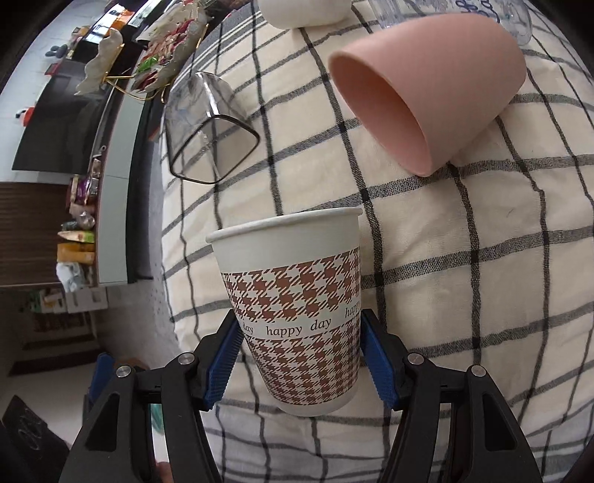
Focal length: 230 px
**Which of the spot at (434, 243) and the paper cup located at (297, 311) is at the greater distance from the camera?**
The spot at (434, 243), it's more distant.

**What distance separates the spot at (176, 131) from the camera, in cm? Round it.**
Close to 13 centimetres.

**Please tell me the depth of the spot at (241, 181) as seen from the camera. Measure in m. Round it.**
Roughly 0.17 metres.

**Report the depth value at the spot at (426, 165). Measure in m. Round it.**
Roughly 0.09 metres from the viewpoint.

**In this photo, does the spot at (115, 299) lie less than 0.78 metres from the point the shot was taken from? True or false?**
False.

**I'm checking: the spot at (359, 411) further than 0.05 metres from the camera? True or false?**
True.

